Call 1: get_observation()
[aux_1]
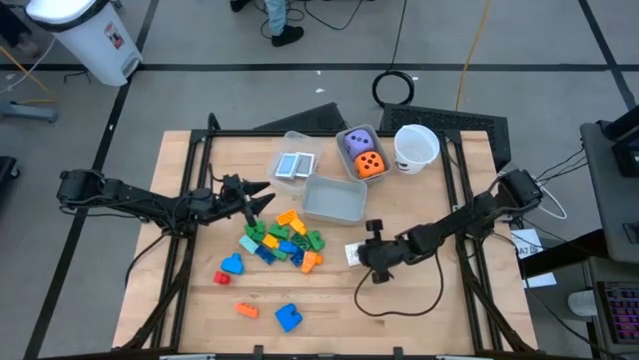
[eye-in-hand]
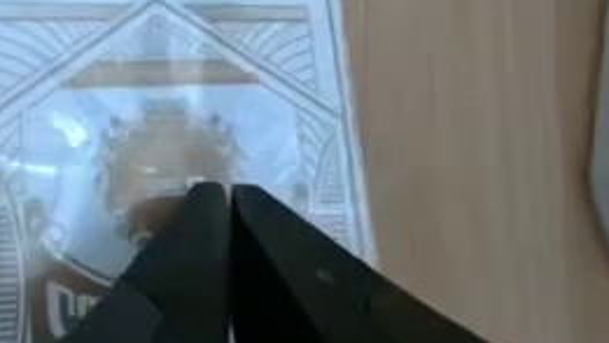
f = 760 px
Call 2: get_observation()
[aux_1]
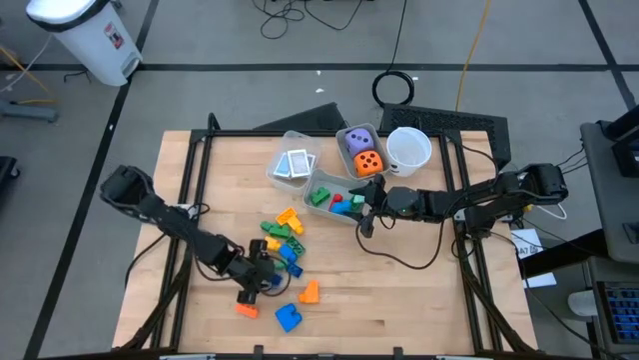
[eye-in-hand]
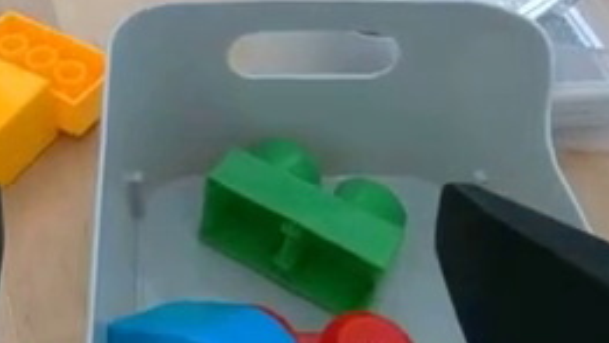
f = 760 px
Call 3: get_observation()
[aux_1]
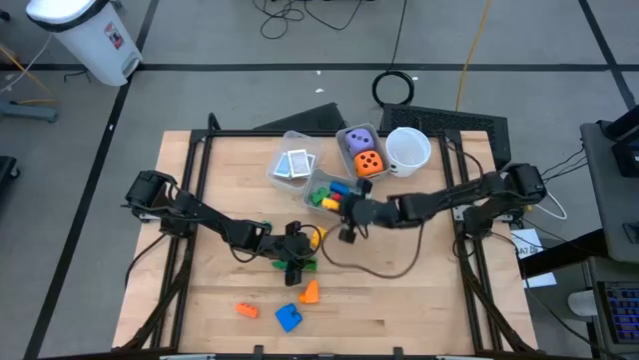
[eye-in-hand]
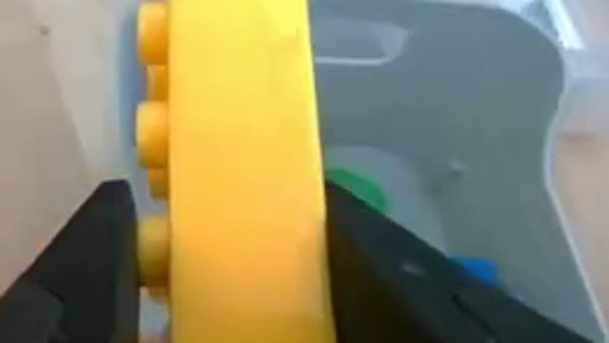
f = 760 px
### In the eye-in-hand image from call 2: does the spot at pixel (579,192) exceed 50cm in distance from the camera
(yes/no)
No.

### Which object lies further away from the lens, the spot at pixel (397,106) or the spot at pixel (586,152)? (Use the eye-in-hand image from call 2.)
The spot at pixel (586,152).

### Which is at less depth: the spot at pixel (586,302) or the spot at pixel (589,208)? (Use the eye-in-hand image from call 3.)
The spot at pixel (586,302).

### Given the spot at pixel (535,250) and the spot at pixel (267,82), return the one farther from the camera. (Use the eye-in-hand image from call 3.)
The spot at pixel (535,250).

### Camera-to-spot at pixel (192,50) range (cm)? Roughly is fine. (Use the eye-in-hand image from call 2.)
25cm.

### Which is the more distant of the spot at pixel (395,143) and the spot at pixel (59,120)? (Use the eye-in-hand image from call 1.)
The spot at pixel (395,143).

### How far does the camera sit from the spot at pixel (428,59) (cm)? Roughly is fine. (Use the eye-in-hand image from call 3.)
25cm.

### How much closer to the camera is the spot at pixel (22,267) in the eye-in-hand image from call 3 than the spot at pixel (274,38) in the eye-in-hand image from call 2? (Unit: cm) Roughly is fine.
4cm.

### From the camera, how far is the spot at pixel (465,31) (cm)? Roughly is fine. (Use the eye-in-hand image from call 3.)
24cm.

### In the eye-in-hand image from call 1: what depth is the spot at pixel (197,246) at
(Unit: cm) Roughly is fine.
8cm.

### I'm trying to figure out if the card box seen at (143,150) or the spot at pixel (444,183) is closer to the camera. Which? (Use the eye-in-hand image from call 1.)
The card box seen at (143,150).

